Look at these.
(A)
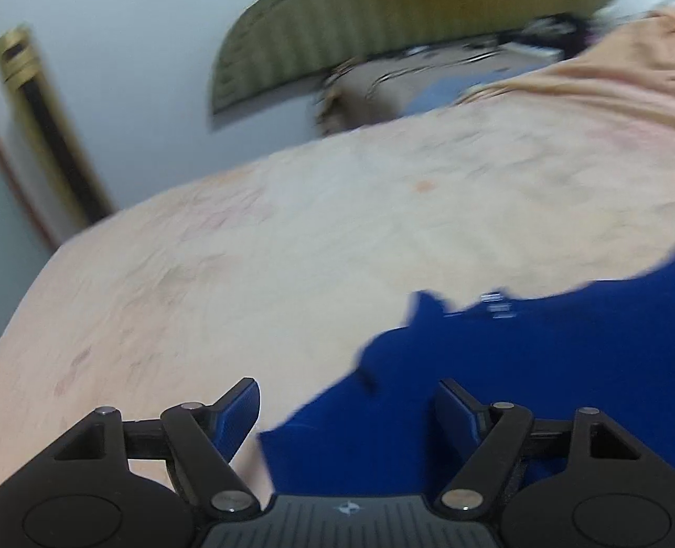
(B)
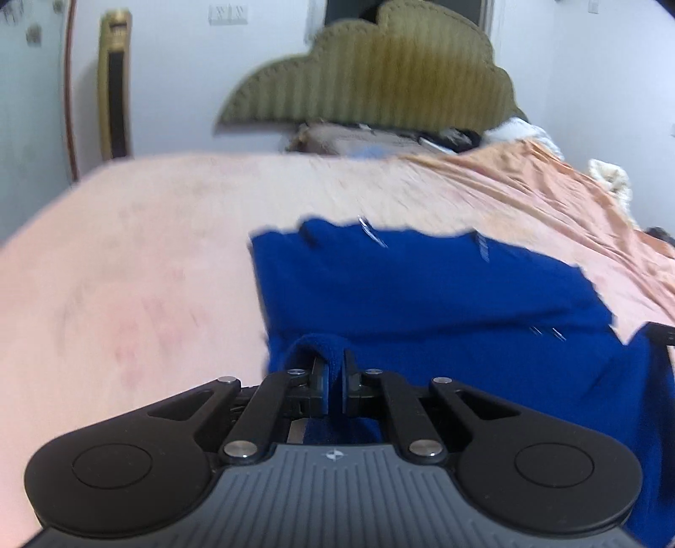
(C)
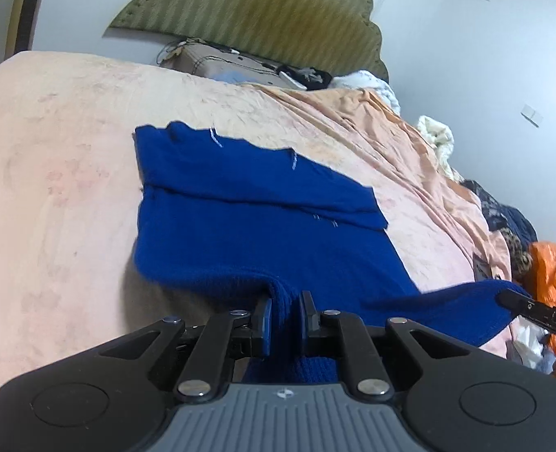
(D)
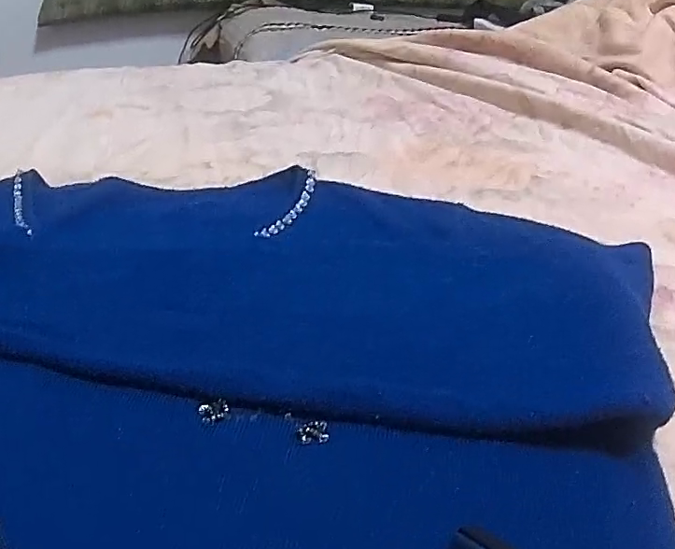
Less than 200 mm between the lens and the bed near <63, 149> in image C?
no
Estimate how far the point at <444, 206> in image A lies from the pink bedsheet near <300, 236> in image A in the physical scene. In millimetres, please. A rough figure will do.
126 mm
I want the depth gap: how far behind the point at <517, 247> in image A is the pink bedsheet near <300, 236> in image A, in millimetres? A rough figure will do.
83 mm
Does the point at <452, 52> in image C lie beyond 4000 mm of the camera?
no
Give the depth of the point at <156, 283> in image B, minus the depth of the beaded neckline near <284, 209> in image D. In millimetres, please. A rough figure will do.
-93 mm
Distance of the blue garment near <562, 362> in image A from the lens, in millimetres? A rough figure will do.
173 mm
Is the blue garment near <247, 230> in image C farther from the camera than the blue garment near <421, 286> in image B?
yes
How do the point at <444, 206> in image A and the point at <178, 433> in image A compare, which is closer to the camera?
the point at <178, 433> in image A
